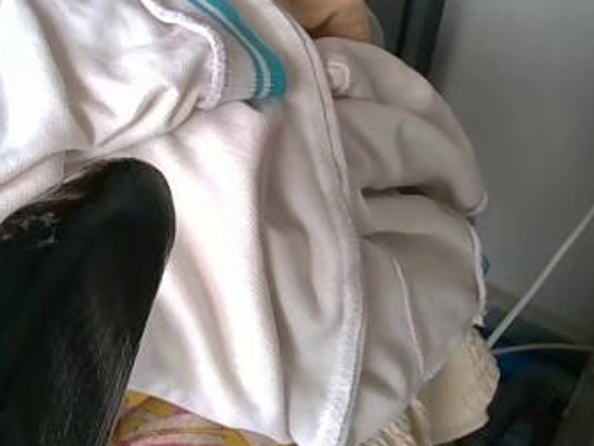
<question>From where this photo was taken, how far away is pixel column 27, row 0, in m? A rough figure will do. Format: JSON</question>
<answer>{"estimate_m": 0.23}</answer>
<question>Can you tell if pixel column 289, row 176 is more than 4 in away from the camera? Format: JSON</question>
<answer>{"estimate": true}</answer>
